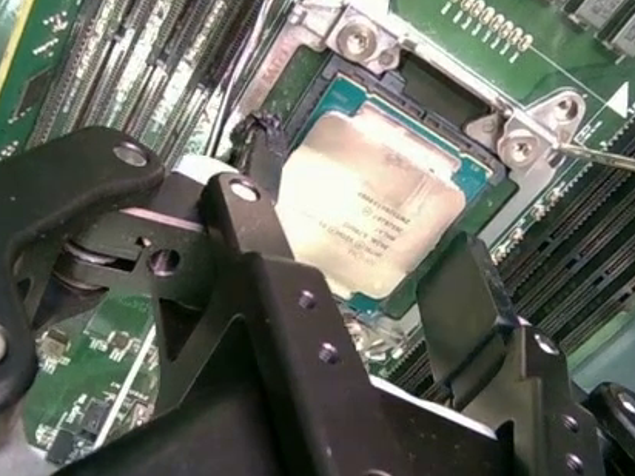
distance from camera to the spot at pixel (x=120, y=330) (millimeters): 184
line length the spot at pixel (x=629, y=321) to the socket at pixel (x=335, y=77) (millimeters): 112
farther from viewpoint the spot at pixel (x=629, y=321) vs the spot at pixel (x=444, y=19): spot at pixel (x=629, y=321)
